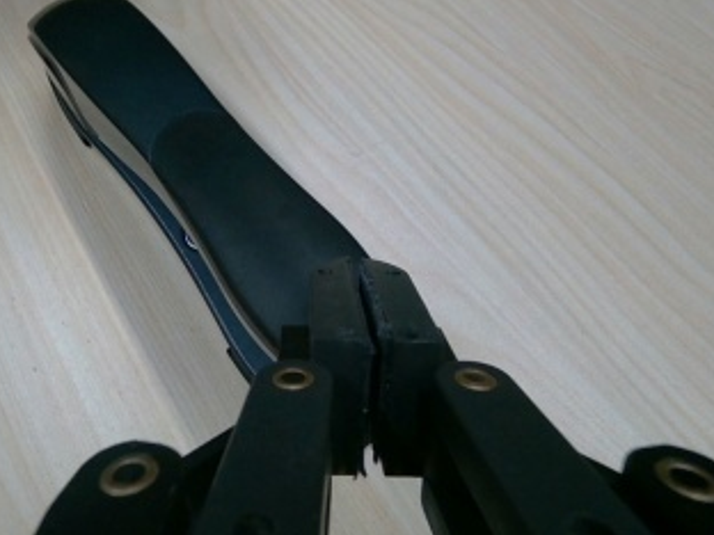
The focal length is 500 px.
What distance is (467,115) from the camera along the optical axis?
0.26 meters

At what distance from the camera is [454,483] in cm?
7.1

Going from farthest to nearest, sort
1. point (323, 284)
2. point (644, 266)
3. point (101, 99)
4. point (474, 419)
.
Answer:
1. point (644, 266)
2. point (101, 99)
3. point (323, 284)
4. point (474, 419)

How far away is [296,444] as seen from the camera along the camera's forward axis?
0.195 feet

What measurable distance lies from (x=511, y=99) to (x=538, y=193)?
0.06 metres

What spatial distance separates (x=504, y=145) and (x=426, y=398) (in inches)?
7.94

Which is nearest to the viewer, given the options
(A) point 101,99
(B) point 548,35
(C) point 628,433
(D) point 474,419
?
(D) point 474,419

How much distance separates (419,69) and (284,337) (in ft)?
0.72

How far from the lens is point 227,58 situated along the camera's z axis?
26.4 cm

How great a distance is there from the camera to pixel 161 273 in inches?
8.47

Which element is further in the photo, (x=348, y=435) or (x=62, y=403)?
(x=62, y=403)

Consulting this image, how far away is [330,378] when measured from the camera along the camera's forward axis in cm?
7.3

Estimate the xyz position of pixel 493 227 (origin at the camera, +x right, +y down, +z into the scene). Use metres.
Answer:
(0.062, -0.018, 0.236)

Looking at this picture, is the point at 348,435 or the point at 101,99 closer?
the point at 348,435

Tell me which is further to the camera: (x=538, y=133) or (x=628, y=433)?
(x=538, y=133)

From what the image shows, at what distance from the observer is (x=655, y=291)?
0.23m

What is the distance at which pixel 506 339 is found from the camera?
21.6 cm

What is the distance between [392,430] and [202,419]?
135 millimetres

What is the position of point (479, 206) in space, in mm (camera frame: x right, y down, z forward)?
(56, -28, 239)

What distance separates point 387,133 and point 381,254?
0.217 feet

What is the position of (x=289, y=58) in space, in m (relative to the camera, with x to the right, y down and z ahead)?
(-0.037, -0.113, 0.266)

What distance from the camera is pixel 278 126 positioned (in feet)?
0.82

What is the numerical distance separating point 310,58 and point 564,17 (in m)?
0.14
